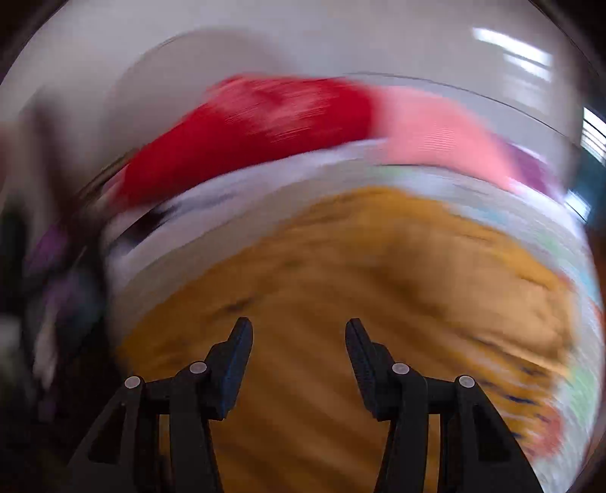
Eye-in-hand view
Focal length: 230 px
Which one is farther, camera-wise: pixel (367, 152) or pixel (244, 186)?
It's pixel (367, 152).
Is it pixel (302, 306) or pixel (345, 373) that's farther from the camera?
Pixel (302, 306) is deeper.
Work out how far pixel (231, 221) is from the camera's viewpoint. [mm]
Somewhere near 421 millimeters.
